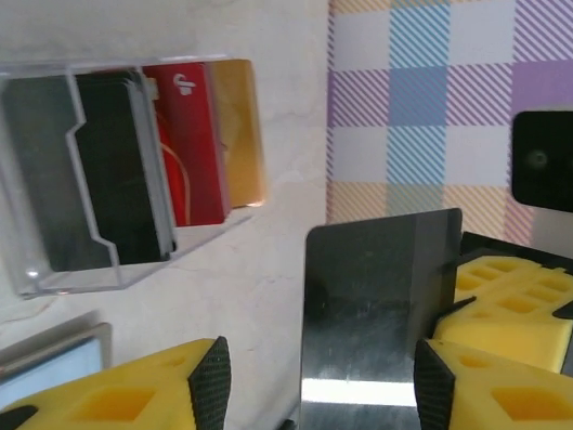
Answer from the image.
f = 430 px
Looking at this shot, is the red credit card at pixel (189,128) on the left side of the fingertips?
Yes.

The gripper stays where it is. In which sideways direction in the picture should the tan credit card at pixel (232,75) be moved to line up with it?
right

